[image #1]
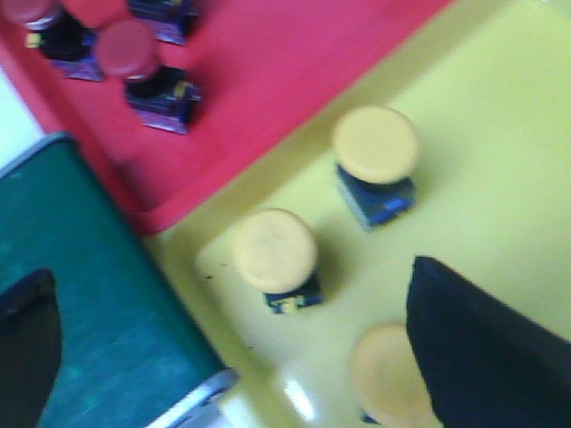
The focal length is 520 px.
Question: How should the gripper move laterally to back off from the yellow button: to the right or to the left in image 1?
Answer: left

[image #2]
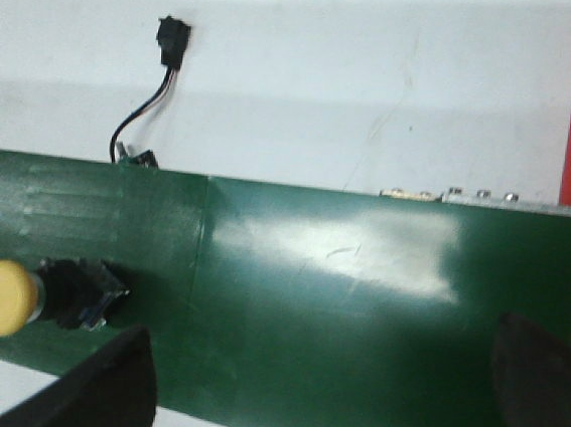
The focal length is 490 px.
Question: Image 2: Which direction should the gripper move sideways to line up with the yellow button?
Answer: left

